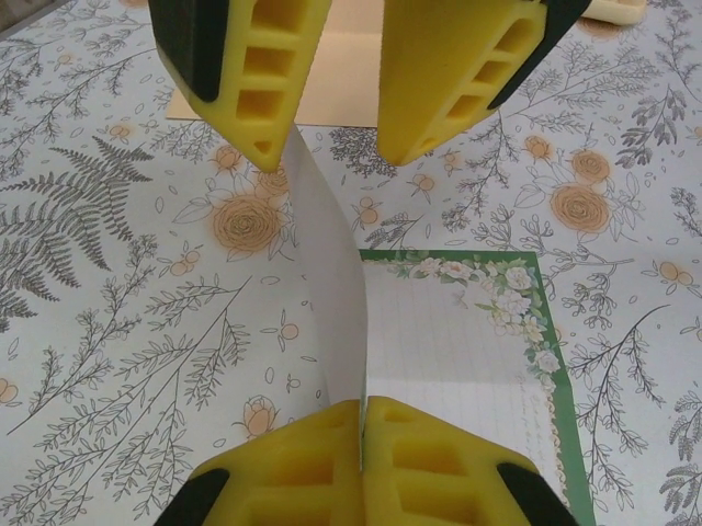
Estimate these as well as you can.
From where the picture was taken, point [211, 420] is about 213 millimeters away.
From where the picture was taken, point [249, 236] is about 264 millimeters away.
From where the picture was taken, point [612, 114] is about 329 millimeters away.
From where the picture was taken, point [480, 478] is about 61 millimeters away.
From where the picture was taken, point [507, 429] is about 216 millimeters away.
